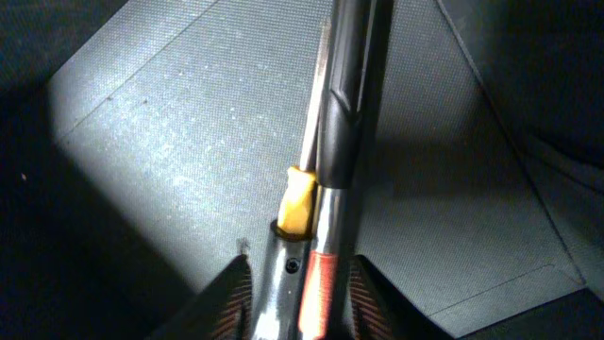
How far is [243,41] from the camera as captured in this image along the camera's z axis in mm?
106

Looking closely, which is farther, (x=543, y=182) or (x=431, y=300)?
(x=431, y=300)

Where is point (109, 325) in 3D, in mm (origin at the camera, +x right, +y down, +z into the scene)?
(-84, 69, 134)

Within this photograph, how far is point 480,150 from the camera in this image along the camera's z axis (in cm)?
11.3

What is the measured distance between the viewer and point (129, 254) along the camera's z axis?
0.457 ft

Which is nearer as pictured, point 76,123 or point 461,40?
point 461,40

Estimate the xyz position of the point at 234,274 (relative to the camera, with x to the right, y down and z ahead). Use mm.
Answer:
(-16, 27, 78)

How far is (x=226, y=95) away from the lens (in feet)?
0.371

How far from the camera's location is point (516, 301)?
0.443 feet

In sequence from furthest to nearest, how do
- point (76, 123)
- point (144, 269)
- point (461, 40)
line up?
point (144, 269) > point (76, 123) > point (461, 40)

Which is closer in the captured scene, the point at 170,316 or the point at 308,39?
the point at 308,39

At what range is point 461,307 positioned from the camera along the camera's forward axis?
0.138 meters

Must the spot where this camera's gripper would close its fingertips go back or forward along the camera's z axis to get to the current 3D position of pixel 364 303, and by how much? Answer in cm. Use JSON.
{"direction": "back", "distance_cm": 1.7}

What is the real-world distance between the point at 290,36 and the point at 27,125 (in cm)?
10.9

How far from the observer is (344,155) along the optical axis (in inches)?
3.83

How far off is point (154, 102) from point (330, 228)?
80 millimetres

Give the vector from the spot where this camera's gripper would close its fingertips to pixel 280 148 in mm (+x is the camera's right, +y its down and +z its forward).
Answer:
(-7, -42, 24)

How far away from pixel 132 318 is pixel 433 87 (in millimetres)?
166

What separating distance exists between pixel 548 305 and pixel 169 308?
17.4 centimetres

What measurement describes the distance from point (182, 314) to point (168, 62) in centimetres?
8.8

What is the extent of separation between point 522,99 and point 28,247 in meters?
0.198

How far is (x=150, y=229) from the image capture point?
0.442ft

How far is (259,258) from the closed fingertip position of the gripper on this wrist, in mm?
45

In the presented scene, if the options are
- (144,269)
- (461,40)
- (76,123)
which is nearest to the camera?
(461,40)

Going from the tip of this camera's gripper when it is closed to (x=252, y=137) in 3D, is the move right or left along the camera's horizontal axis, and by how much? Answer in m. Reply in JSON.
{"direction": "left", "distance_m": 0.018}

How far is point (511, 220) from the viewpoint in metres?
0.121

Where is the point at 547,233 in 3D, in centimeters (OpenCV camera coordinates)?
(10.1, 2.6, 12.3)
